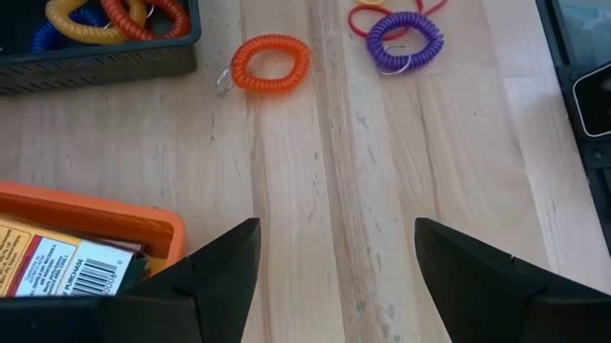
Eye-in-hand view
How far apart are the fingertips and the purple coil at x=402, y=19?
a. 11cm b. 29cm c. 18cm
Answer: c
Give the lateral move that would center the gripper on the orange coil at x=283, y=43.
a. left 3cm b. right 3cm
Answer: a
In the camera's picture, would you move the gripper up or down to point at the orange coil at x=283, y=43?
a. up b. down
Answer: a
In gripper-forward terms, how far away is the orange coil at x=283, y=43 from the tips?
a. 21cm b. 36cm c. 13cm
Answer: c
If the hand keeps moving straight where it points, how far until the fingertips are level with the orange tray at x=92, y=217? No need to be exact.
Answer: 3cm
How do I get my jaws over to the blue coil at x=50, y=39? Need all three directions.
a. left 18cm; down 7cm; forward 12cm b. left 18cm; up 7cm; forward 12cm c. right 18cm; up 7cm; forward 12cm d. right 18cm; down 7cm; forward 12cm
Answer: b
Find the left/right offset of the orange tray at x=92, y=217 relative to the tips of the gripper.
a. left 11cm b. right 11cm
Answer: a
